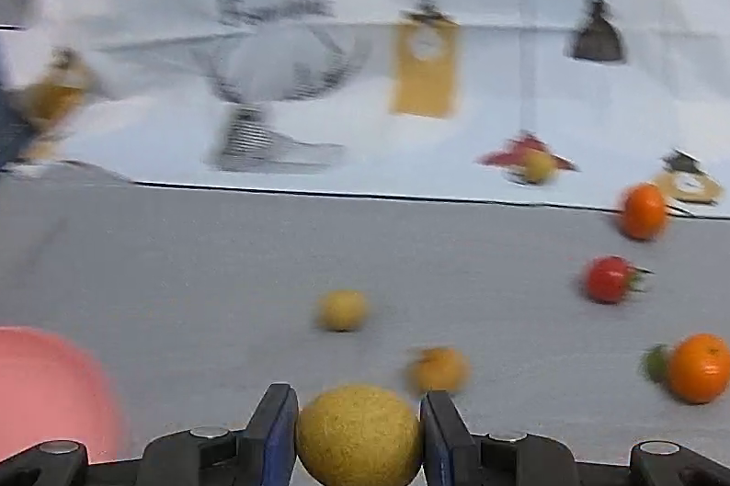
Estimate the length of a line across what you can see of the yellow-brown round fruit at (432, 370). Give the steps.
True size: about 3.3 cm
Endpoints: (410, 370), (469, 370)
Size in pixels = 469 - 410 = 59 px
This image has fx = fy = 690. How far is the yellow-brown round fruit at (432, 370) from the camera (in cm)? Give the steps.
Distance = focal length * true size / size in pixels = 690 * 3.3 / 59 = 38.6 cm
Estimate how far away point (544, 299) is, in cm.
43.4
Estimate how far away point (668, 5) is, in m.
0.60
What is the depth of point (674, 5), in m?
0.60
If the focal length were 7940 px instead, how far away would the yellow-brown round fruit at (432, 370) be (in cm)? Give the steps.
Distance = focal length * true size / size in pixels = 7940 * 3.3 / 59 = 444.1 cm
